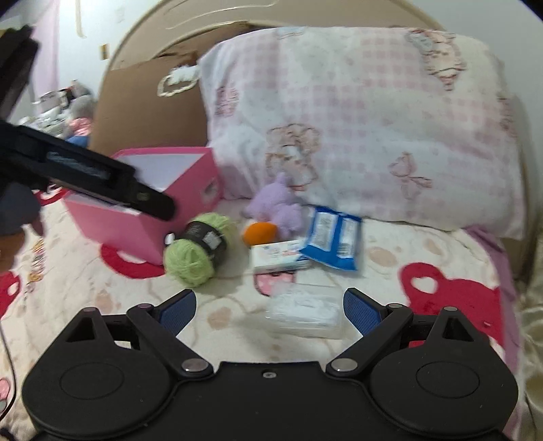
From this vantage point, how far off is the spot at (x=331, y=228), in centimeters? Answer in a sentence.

The depth of the spot at (x=331, y=228) is 38.2cm.

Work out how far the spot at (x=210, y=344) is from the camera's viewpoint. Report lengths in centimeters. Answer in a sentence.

Relative to the camera, the spot at (x=210, y=344) sits at a depth of 27.8cm.

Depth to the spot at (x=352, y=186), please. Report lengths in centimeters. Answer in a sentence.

The camera sees the spot at (x=352, y=186) at a depth of 41.0cm.

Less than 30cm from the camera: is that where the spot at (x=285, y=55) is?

no

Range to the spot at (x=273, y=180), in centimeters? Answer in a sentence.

Relative to the camera, the spot at (x=273, y=180) sits at a depth of 45.5cm.

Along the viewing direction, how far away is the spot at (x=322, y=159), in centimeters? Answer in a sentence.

The distance from the camera to the spot at (x=322, y=159) is 42.1cm.

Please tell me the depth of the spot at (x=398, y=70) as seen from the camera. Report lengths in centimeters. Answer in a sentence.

From the viewpoint of this photo, the spot at (x=398, y=70) is 32.7cm away.

